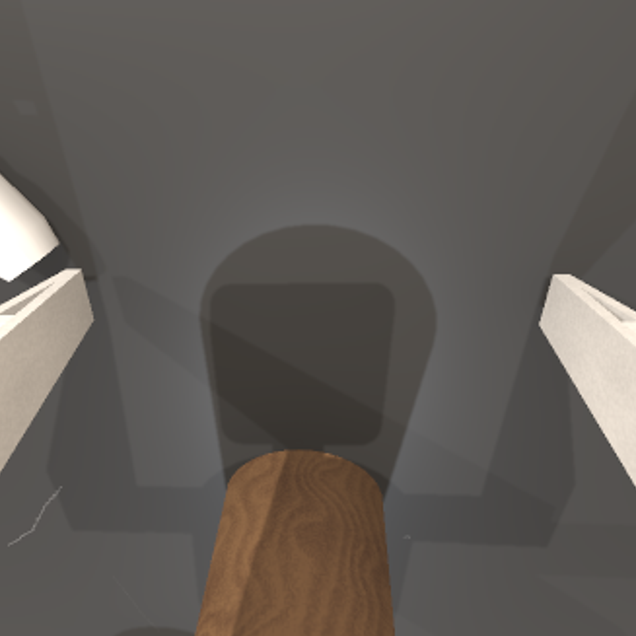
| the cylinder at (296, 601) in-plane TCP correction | left: 3 mm, down: 58 mm |
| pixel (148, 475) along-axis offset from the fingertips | 9 mm |
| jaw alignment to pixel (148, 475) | left: 52 mm, down: 73 mm |
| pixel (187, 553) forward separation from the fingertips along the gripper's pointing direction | 10 mm |
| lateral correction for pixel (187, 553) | left: 45 mm |
